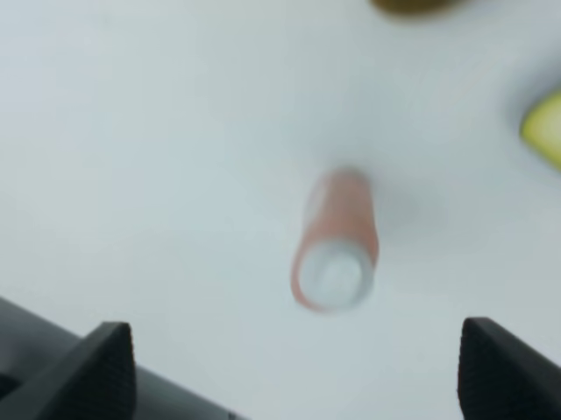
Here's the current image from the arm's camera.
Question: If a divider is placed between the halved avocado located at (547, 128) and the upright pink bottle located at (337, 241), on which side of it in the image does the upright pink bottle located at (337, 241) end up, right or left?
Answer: left

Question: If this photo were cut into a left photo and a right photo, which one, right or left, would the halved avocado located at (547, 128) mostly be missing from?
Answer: left

